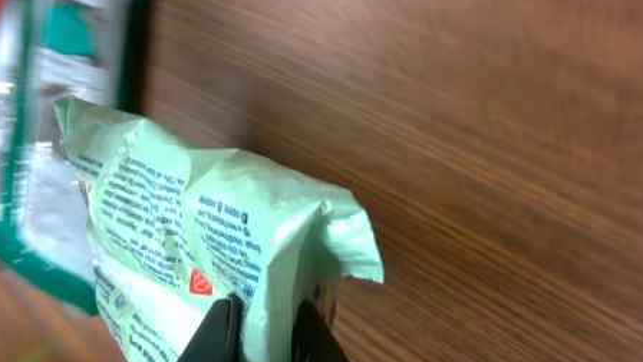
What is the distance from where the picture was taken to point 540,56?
5.03 inches

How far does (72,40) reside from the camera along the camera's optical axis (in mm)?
185

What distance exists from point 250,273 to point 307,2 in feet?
0.327

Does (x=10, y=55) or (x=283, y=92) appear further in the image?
(x=10, y=55)

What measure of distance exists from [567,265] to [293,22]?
109mm

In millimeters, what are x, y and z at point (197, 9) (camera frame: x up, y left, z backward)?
(66, 48, -172)

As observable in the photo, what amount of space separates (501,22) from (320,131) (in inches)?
2.47

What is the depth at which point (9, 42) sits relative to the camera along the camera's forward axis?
212 mm

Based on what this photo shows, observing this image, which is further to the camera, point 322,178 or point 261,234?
point 322,178

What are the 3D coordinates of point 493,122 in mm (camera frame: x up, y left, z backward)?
(16, -47, -136)

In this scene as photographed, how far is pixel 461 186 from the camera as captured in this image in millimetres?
142

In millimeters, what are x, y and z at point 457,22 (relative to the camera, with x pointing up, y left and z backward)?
(45, -38, -135)

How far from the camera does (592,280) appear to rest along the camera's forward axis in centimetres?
13.3

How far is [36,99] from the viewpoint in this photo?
20.6 centimetres

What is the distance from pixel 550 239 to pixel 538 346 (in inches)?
1.24

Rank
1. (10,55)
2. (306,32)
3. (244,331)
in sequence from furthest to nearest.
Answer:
1. (10,55)
2. (306,32)
3. (244,331)

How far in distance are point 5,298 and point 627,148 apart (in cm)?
32.1

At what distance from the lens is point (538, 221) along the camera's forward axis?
13.5 centimetres

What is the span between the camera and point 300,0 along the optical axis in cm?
15.3

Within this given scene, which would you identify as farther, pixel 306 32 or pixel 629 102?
pixel 306 32

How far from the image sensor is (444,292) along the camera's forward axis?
150 mm

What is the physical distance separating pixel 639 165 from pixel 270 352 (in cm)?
10.2

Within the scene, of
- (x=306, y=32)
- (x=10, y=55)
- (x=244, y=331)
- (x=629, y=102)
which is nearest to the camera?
(x=244, y=331)
